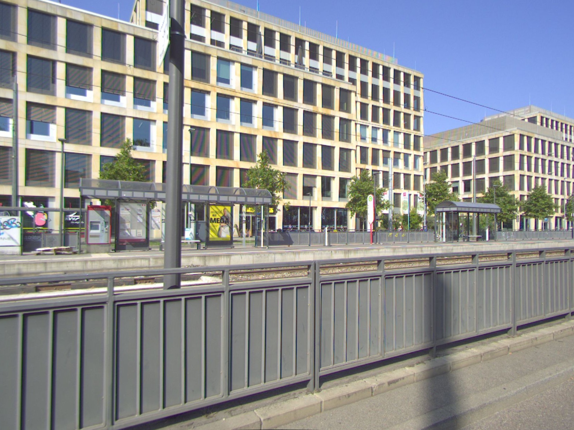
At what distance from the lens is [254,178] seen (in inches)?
1227

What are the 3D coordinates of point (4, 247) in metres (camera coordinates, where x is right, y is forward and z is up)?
(-10.87, 13.31, -1.21)

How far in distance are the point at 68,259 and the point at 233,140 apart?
28463 millimetres

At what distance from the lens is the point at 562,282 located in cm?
491

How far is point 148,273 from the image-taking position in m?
9.96

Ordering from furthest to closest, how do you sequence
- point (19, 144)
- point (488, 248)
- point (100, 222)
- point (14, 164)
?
point (19, 144) > point (14, 164) > point (488, 248) > point (100, 222)

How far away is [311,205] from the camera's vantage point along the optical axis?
43.5 meters

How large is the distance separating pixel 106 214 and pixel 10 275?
5.00m

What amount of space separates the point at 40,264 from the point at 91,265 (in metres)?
1.37

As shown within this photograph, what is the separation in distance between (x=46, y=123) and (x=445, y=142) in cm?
7582

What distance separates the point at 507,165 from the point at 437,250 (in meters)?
61.8

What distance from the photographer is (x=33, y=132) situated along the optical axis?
28866 mm

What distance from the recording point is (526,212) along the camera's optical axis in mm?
58945

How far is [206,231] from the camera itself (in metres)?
17.6

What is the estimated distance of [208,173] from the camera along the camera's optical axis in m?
36.4

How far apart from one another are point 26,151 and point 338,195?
108ft

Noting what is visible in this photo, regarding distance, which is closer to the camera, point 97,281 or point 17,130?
point 97,281

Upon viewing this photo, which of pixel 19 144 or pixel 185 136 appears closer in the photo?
pixel 19 144

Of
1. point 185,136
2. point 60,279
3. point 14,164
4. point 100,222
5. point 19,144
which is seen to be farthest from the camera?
point 185,136

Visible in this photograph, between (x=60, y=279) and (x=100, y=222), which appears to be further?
(x=100, y=222)

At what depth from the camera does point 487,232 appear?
31240mm

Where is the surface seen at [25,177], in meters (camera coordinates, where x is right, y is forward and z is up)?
(-21.48, 28.53, 2.96)

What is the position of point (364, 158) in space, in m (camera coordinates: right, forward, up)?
(13.62, 62.76, 9.57)
